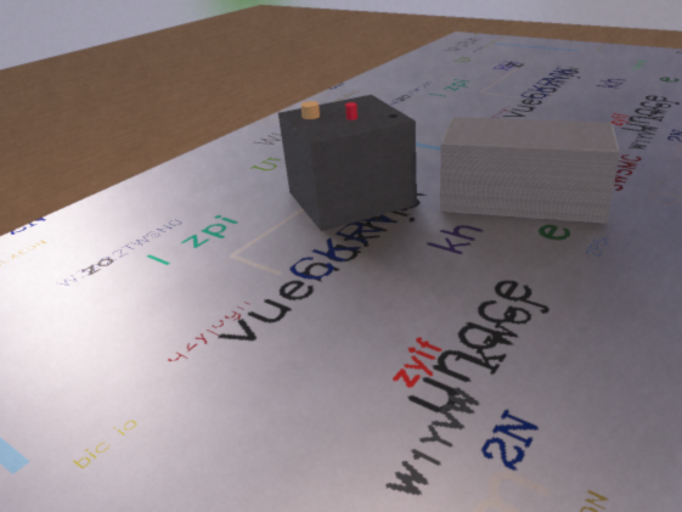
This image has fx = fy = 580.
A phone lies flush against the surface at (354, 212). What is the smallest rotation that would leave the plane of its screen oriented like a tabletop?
90°
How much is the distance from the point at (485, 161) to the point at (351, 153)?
7.8 centimeters
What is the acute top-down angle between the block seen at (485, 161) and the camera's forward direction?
70°
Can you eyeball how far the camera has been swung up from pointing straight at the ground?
58°
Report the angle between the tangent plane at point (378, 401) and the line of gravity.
90°
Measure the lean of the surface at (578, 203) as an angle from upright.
0°
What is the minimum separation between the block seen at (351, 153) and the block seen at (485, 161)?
1.7 centimeters
